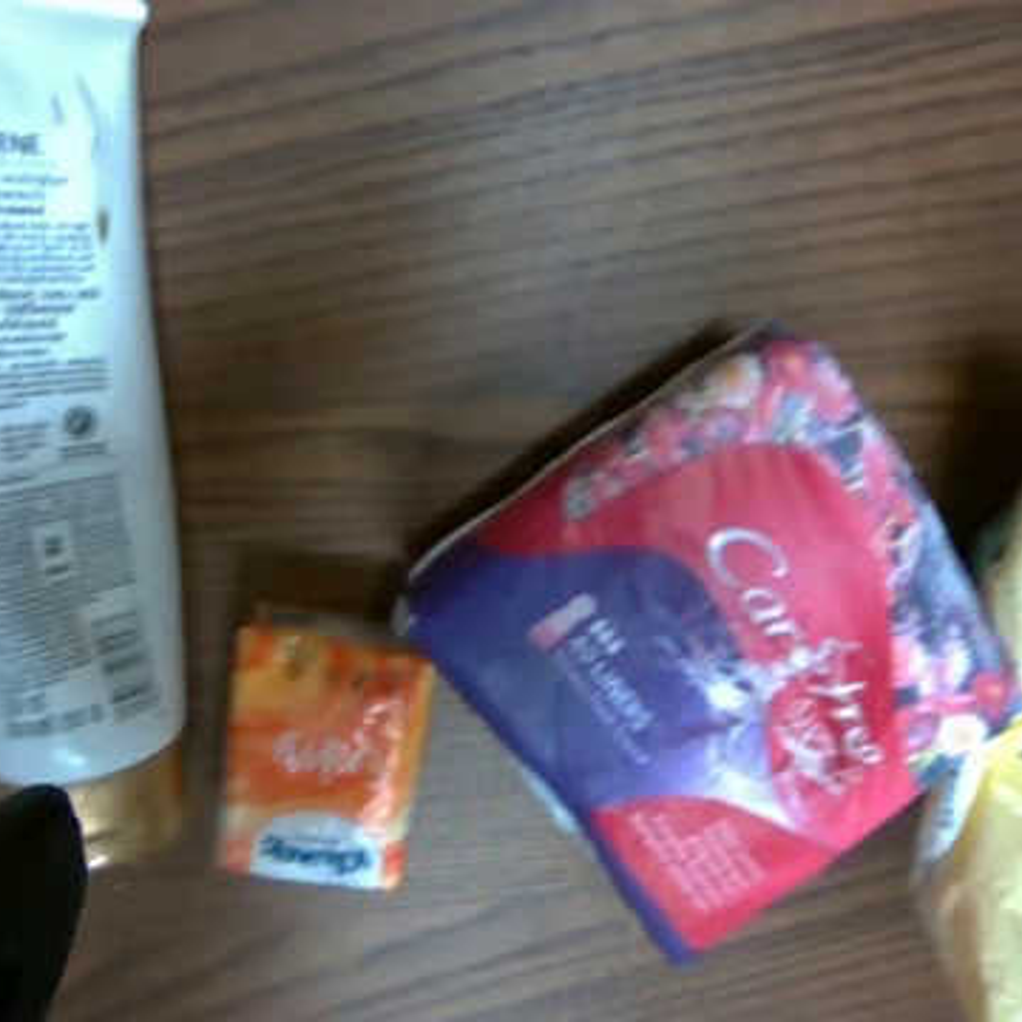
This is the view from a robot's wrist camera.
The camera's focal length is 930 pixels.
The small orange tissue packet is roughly 5 centimetres across.
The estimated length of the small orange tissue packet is 8 centimetres.
